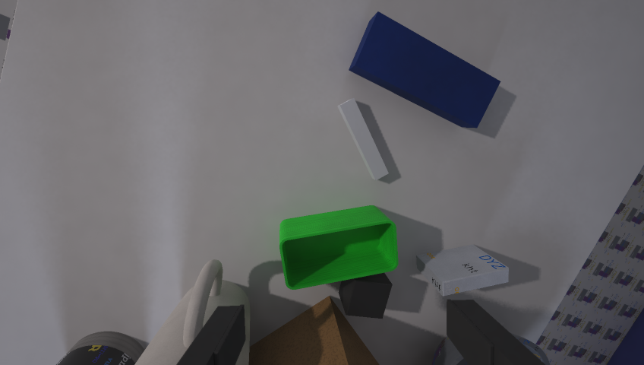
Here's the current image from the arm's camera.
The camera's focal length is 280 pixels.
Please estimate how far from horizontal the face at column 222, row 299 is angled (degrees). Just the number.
85
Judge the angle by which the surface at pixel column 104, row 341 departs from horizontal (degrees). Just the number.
89
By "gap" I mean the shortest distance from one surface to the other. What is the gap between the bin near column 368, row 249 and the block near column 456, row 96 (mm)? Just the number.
91
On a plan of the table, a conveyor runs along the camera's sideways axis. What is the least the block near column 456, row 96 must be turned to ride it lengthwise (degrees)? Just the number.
24
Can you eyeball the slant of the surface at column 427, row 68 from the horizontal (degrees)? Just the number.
0
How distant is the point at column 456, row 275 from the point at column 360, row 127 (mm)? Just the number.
140
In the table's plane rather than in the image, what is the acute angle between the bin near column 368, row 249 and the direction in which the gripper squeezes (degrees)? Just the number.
6
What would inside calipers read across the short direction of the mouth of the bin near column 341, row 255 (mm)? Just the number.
38
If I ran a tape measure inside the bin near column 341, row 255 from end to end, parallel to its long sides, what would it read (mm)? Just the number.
83
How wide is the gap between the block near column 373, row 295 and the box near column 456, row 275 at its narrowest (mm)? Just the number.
36
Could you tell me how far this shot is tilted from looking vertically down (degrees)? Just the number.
15
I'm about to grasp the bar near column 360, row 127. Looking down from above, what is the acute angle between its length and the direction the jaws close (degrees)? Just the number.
64
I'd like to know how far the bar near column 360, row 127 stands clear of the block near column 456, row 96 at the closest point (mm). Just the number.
19
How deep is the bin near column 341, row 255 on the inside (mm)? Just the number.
37
